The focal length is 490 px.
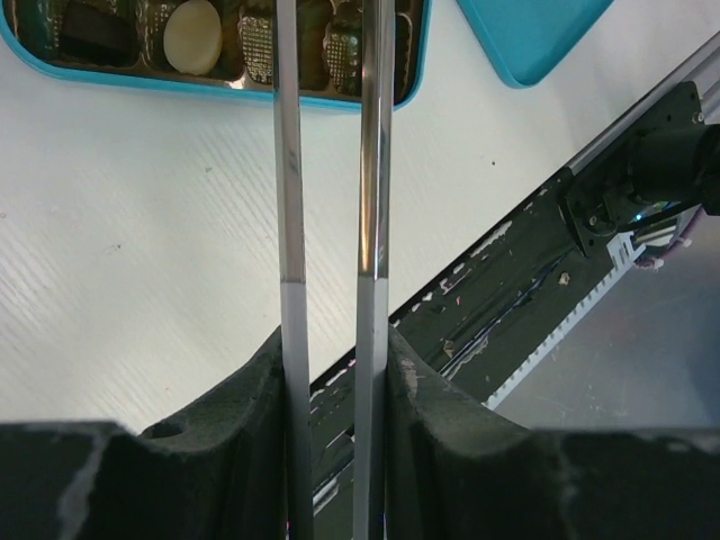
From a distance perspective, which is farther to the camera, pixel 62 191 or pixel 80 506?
pixel 62 191

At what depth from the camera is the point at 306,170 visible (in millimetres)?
301

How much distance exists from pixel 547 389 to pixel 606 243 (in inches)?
5.59

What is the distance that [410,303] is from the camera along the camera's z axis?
35.5cm

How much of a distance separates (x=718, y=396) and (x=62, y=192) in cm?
70.9

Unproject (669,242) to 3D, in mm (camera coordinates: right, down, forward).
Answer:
(305, -27, 487)

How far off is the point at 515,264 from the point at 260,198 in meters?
0.220

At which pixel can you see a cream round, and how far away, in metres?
(195, 34), 0.227 metres

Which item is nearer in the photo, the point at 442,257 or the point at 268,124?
the point at 268,124

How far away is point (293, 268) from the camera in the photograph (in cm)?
10.8

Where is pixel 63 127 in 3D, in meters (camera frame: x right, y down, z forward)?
(-0.148, -0.071, 0.235)

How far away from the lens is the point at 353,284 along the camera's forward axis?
335 millimetres

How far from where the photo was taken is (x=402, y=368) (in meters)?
0.104

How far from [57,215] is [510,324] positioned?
0.329 meters

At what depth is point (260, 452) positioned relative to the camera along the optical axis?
72 mm

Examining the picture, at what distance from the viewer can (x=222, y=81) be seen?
0.236 meters

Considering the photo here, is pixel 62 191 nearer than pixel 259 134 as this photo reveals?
Yes

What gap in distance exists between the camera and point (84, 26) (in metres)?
0.209
